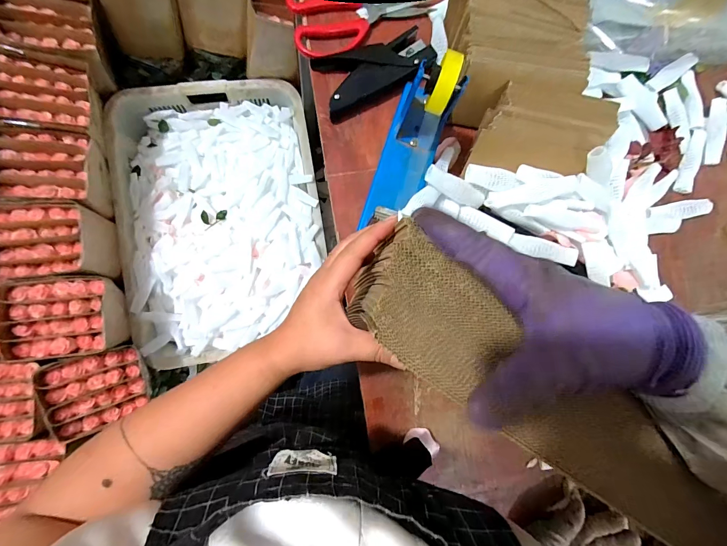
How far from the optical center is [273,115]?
0.925 meters

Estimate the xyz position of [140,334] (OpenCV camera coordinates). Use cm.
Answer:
(-53.1, 14.7, 80.9)

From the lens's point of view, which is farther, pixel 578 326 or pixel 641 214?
pixel 641 214

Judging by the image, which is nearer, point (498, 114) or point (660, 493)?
point (660, 493)

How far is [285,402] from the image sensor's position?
57.5 cm

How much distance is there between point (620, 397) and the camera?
219mm

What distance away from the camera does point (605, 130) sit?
393 millimetres

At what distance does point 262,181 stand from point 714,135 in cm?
84.1

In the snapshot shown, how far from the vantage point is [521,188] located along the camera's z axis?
40.1 centimetres

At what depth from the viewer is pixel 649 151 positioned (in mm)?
465

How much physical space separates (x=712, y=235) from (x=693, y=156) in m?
0.115

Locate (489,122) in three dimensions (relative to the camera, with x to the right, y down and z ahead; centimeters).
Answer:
(14.4, -17.2, 38.7)

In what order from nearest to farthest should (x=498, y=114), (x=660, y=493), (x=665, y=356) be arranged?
(x=665, y=356) < (x=660, y=493) < (x=498, y=114)

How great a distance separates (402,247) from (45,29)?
0.931 metres

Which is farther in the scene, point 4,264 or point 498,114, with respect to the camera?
point 4,264

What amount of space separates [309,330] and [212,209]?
2.274ft

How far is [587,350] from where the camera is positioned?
0.179m

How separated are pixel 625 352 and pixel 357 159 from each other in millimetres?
342

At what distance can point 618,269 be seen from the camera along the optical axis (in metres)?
0.434

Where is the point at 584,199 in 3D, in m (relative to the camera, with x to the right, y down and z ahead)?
(0.268, -0.090, 0.412)

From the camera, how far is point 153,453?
240 millimetres

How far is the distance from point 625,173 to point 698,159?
133mm

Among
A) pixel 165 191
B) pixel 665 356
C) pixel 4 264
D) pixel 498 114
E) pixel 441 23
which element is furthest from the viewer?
pixel 165 191
